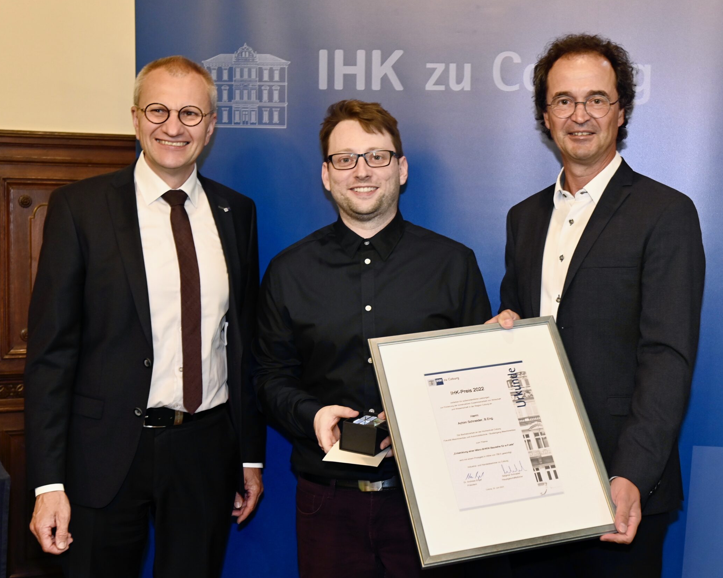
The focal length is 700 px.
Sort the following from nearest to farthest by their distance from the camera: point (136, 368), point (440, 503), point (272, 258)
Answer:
1. point (440, 503)
2. point (136, 368)
3. point (272, 258)

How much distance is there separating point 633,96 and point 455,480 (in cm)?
126

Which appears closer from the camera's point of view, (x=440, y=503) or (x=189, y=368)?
(x=440, y=503)

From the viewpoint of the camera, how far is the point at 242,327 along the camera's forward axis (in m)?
2.27

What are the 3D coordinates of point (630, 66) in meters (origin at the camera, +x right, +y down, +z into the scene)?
(0.79, -0.65, 2.05)

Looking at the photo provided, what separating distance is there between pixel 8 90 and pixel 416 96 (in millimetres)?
1995

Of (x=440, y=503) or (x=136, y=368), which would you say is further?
(x=136, y=368)

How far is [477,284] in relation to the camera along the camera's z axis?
214 cm

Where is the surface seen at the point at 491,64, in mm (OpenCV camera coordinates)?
(470, -810, 2525)

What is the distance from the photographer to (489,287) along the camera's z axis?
261 cm

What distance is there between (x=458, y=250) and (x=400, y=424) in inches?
26.1

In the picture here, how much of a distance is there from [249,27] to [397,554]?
1.86 m

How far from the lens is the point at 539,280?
202 centimetres

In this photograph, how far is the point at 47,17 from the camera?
3.30 m

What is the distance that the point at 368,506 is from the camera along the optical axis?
198 cm

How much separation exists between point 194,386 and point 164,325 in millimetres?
196

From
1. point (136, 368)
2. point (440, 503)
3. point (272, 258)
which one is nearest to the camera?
point (440, 503)

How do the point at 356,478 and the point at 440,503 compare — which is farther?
the point at 356,478

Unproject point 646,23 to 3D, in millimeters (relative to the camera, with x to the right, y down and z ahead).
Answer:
(999, -930, 2454)

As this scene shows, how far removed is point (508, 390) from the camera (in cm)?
176

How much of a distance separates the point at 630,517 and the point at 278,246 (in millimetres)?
1514

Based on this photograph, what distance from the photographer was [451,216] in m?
2.59

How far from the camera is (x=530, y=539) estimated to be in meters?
1.65
